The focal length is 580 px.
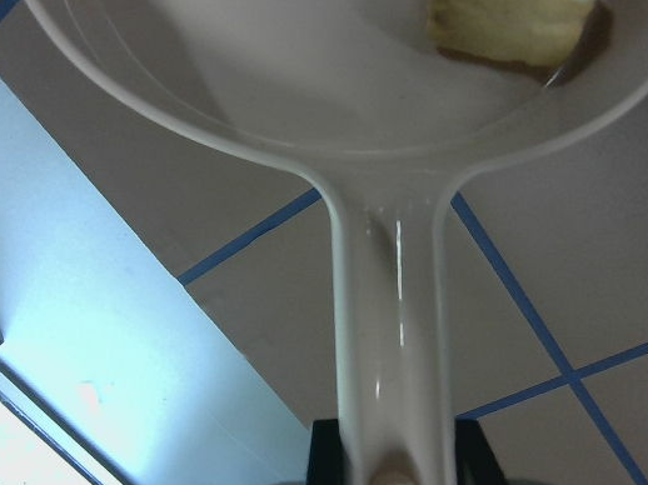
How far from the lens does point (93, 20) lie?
7.26 inches

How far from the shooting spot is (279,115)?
0.202 meters

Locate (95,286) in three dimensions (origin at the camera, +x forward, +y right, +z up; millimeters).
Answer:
(1544, -596, -116)

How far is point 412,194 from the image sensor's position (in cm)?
15.0

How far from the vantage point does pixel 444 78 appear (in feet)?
0.678

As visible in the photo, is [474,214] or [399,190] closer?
[399,190]

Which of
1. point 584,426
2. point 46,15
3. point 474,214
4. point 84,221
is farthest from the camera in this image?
point 84,221

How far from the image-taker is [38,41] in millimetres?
430

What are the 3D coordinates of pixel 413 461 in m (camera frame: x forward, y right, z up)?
(0.136, 0.021, -0.052)

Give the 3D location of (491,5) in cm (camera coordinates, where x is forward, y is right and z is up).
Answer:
(20.5, 5.9, 8.4)

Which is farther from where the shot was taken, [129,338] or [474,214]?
[129,338]

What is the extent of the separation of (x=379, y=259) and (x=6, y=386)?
6.463 feet

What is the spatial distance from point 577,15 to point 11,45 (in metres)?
0.400

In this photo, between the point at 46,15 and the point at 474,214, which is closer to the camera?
the point at 46,15

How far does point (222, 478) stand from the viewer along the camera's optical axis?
5.922ft

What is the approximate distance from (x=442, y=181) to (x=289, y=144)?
0.209 feet

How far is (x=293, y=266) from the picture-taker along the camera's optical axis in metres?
0.465

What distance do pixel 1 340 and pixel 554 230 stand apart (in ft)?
5.686

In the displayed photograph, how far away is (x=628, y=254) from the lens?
1.305 feet

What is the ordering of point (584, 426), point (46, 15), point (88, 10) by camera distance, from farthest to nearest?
point (584, 426), point (88, 10), point (46, 15)

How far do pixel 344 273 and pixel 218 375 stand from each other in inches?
59.77

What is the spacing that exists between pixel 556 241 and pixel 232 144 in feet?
1.020

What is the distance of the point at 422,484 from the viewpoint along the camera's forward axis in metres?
0.135
